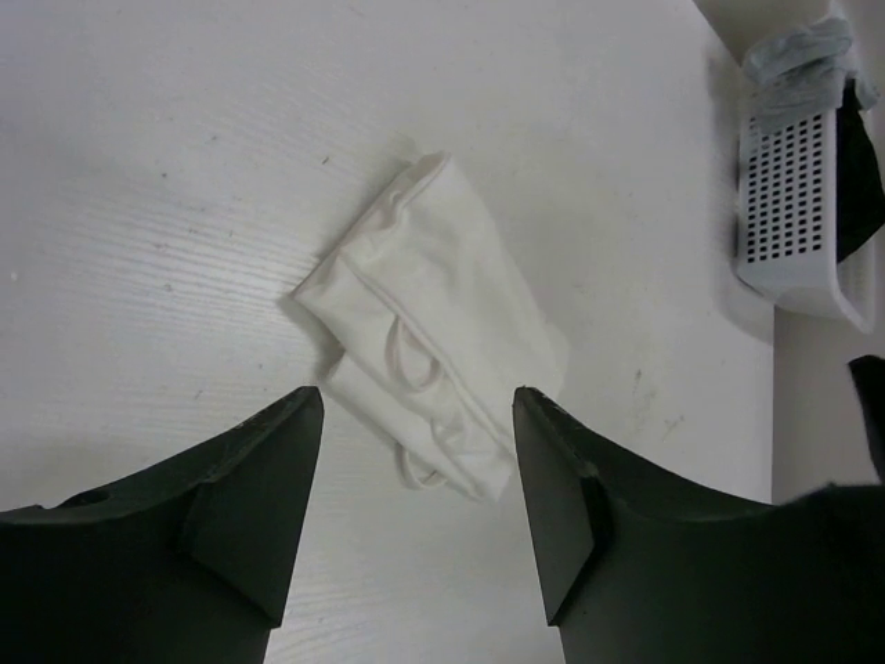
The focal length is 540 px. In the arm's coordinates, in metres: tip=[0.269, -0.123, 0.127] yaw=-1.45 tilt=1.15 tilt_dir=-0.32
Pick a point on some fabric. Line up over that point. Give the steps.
Fabric: pixel (434, 317)
Where the gripper would land: (240, 396)
Gap right in the image: about 0.096 m
Gap up in the image: about 0.041 m
Image right, in the arm's axes = (cos(yaw), sin(yaw)) = (cos(-1.45), sin(-1.45)) = (0.121, -0.993)
Image up, in the arm's axes = (-sin(yaw), cos(yaw)) = (0.993, 0.121)
Move = gap right * image right + gap up * image up = 0.096 * (0.121, -0.993) + 0.041 * (0.993, 0.121) = (0.052, -0.090) m
Goal = tip + move = (0.269, -0.123) + (0.052, -0.090) = (0.321, -0.213) m
Distance to move = sqrt(0.052^2 + (-0.090)^2) = 0.104 m
Lined up already (within 0.02 m)? 0.104 >= 0.02, so no
